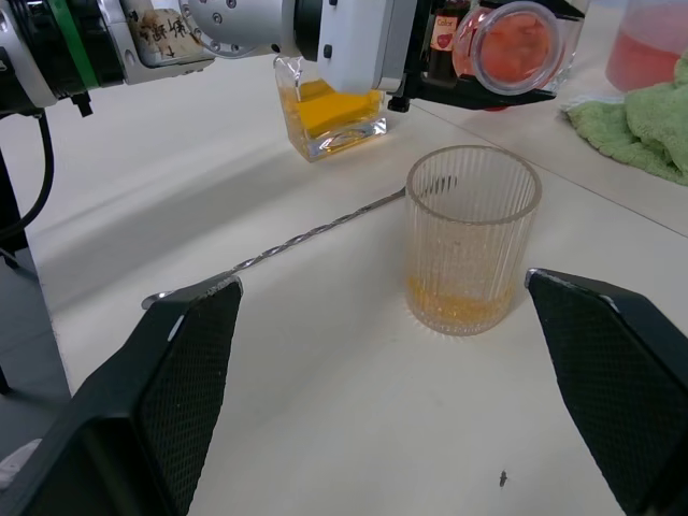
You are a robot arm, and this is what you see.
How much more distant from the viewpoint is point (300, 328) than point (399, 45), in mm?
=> 73 millimetres
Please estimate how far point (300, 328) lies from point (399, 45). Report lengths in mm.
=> 172 millimetres
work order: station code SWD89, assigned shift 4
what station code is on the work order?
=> SWD89
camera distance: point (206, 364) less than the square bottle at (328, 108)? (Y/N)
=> Y
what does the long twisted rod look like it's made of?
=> it looks like it's made of shiny metal.
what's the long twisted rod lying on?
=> the twisted rod is lying on the white tabletop.
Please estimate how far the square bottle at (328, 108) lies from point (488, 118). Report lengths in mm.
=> 172 millimetres
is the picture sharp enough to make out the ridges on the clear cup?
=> yes, it's clear enough that the vertical ridges on the cup show up.
